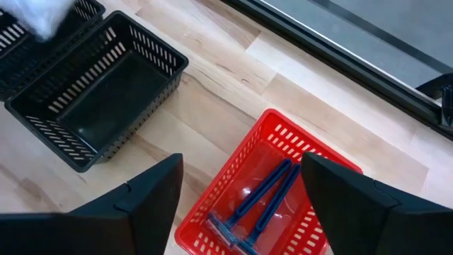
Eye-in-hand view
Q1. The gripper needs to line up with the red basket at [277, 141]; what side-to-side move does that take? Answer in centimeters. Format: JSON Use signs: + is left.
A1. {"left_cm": -4.9}

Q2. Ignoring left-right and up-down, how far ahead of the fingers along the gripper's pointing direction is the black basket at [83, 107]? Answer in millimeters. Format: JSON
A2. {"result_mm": 175}

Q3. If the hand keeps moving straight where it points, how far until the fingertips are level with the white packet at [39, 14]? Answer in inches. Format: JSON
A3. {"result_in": 7.1}

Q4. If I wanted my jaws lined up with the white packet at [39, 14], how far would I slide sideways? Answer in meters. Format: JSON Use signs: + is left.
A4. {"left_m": 0.214}

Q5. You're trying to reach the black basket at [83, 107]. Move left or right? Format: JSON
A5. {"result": "left"}

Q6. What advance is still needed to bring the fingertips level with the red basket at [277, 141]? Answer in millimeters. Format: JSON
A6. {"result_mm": 147}

